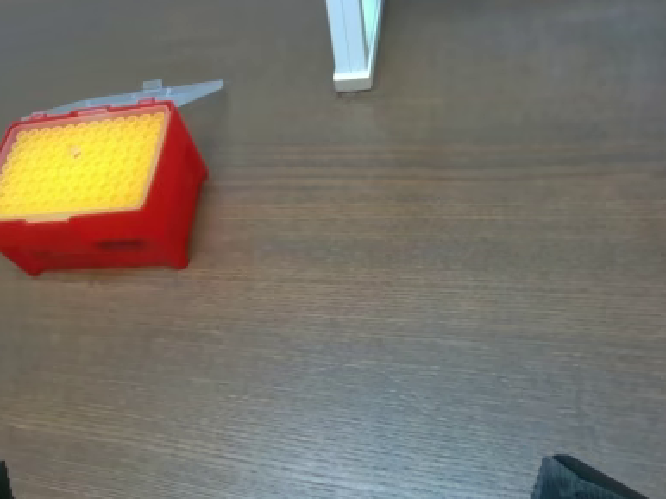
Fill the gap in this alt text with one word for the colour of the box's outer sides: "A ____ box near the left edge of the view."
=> Red
if the hand moves 20 centimeters straight ahead, does it still fall short of the white stand leg at (352, 28)
=> Yes
how much do we translate the arm in the plane perpendicular to the gripper's axis to target the white stand leg at (352, 28)
(Unit: centimetres) Reply in plain English.
=> 4.6 centimeters right and 5.0 centimeters up to line up with the white stand leg at (352, 28).
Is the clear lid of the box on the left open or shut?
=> Open
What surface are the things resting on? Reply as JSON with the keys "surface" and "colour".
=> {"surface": "wood-grain tabletop", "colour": "brown"}
